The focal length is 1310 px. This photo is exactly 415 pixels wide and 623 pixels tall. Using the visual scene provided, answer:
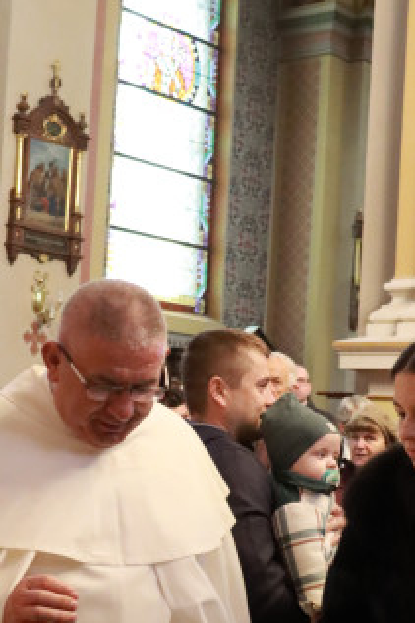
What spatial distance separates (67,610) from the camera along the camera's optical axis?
2226mm

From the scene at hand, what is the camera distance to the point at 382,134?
6861 mm

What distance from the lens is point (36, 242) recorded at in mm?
10406

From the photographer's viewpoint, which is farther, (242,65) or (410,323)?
(242,65)

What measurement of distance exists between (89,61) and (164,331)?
879 centimetres

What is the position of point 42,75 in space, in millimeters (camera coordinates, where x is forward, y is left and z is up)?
(10521, 1287, 1817)

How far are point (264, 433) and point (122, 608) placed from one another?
1.37 m

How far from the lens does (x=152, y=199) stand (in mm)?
13862

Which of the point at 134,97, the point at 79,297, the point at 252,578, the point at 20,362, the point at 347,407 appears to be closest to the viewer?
the point at 79,297

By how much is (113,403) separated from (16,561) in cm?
34

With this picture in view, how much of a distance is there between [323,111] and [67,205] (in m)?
4.76

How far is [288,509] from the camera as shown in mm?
3519

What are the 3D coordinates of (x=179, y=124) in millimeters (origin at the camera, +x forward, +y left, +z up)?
(14189, 291, 1947)

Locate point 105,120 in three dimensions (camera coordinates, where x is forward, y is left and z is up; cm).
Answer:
(1209, 92, 169)

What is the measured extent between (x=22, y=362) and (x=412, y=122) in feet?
15.0

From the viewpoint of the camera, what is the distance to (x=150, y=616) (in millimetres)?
2453

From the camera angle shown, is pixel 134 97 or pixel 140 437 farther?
pixel 134 97

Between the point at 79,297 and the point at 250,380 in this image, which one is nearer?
the point at 79,297

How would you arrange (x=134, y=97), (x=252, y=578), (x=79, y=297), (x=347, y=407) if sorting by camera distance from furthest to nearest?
(x=134, y=97), (x=347, y=407), (x=252, y=578), (x=79, y=297)

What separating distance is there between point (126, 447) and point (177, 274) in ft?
37.5

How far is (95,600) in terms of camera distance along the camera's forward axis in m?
2.41

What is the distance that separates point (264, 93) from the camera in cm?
1494

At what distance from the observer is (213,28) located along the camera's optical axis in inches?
573
